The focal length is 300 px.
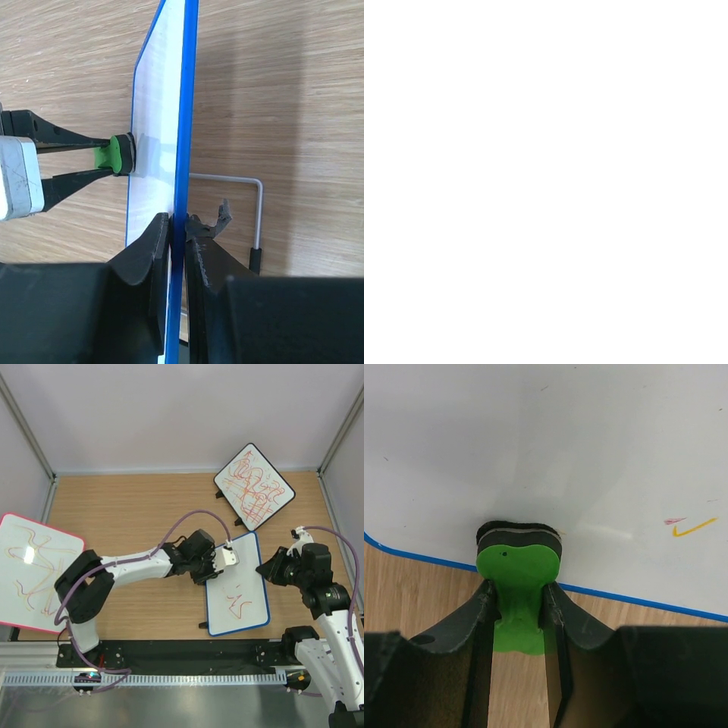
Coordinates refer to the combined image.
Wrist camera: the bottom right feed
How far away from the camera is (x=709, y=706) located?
0.100ft

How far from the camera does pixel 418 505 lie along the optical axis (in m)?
0.146

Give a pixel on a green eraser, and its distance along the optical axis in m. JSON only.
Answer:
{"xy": [517, 562], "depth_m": 0.125}

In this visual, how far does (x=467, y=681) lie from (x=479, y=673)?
18 mm

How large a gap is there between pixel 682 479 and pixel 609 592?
0.080 m

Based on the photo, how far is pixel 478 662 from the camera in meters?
0.079

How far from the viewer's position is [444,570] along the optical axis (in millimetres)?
197

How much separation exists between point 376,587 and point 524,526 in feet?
0.423

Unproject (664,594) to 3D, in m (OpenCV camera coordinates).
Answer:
(0.068, 0.028, 0.173)

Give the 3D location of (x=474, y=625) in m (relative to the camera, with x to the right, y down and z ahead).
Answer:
(-0.021, 0.023, 0.085)

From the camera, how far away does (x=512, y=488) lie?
0.133 meters

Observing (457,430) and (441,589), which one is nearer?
(457,430)

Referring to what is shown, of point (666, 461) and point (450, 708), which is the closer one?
point (450, 708)

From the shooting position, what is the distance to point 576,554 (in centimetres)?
15.7

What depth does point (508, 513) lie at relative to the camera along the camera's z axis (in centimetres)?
14.2

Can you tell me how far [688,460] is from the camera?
11.4cm

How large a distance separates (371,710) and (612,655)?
0.031 metres

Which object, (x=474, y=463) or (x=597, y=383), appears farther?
(x=474, y=463)
